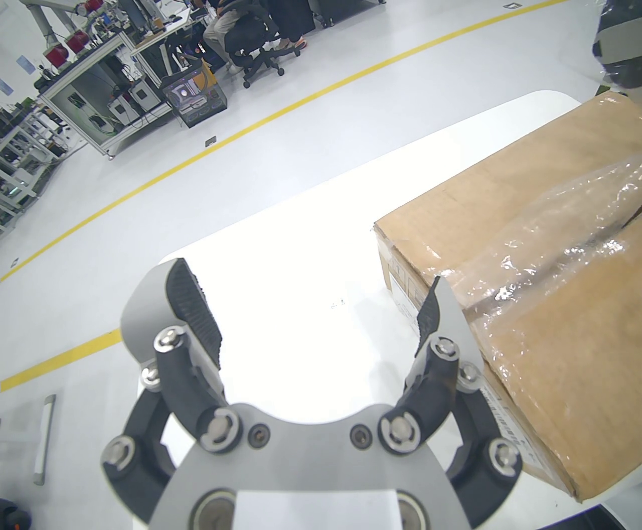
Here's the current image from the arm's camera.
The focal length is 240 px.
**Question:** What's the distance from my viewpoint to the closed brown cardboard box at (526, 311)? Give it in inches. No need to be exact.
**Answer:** 6 in

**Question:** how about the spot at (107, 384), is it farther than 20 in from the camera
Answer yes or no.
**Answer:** yes

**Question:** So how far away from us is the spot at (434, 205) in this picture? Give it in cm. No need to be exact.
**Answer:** 23 cm

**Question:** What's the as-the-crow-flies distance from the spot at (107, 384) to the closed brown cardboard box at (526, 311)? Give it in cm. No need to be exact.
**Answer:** 172 cm

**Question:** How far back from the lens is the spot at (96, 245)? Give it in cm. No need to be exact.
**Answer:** 188 cm

